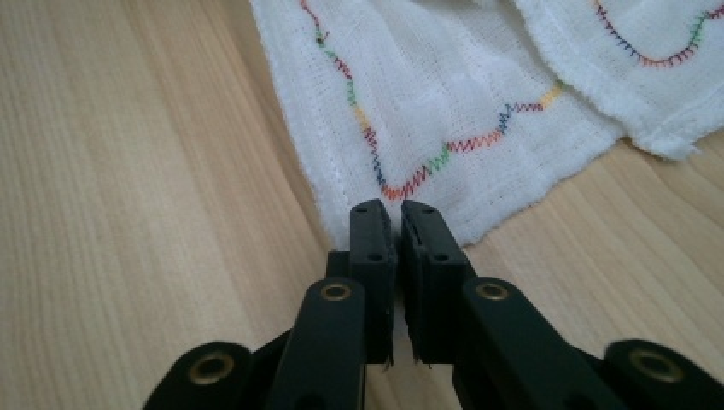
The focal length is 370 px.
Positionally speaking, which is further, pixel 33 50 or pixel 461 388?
pixel 33 50

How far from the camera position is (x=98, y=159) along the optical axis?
12.0cm

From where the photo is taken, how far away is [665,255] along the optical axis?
12.1 centimetres

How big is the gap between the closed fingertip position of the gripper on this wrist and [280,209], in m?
0.04

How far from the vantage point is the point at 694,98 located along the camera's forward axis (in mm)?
133

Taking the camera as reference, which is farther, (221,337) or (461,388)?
(221,337)

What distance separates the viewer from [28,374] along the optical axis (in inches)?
3.81

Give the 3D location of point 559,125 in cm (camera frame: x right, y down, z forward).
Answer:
(6.6, -2.6, 12.3)

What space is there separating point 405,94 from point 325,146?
3.1cm

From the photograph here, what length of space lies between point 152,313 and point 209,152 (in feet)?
0.17

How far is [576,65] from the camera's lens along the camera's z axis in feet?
0.42

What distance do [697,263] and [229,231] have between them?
0.494 feet

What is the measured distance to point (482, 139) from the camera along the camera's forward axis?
11.4 centimetres

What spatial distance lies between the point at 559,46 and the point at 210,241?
0.442 feet

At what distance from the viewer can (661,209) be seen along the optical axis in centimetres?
12.7

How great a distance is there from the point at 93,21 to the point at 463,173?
0.15m

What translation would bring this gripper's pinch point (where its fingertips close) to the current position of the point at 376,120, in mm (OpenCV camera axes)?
(-4, -32, 1)

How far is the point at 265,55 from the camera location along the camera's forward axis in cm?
13.2

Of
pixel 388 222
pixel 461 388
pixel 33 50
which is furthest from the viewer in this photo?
pixel 33 50

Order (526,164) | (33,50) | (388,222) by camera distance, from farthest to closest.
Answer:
(33,50) → (526,164) → (388,222)

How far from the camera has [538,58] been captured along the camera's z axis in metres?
0.13

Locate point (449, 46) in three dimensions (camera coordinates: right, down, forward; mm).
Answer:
(31, -54, 128)

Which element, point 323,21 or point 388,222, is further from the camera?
point 323,21

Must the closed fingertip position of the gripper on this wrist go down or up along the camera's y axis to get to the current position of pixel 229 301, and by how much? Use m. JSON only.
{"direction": "down", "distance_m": 0.021}

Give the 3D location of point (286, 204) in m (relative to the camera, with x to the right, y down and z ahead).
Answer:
(-0.024, 0.000, 0.118)

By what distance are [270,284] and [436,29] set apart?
0.10m

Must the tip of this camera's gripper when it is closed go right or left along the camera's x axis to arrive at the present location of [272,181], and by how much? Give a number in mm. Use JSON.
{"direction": "left", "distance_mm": 38}
